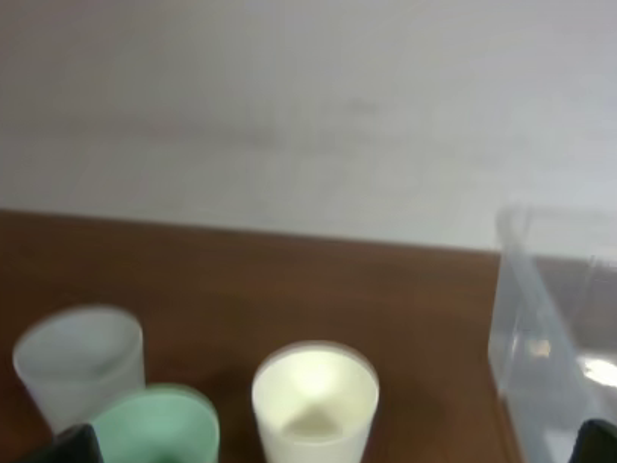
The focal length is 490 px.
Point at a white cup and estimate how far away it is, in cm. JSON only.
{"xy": [317, 384], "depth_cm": 34.0}
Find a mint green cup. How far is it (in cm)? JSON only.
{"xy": [158, 433], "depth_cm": 29.8}
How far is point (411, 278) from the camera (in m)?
0.577
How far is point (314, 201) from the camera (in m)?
0.636
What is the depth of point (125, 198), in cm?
66.1
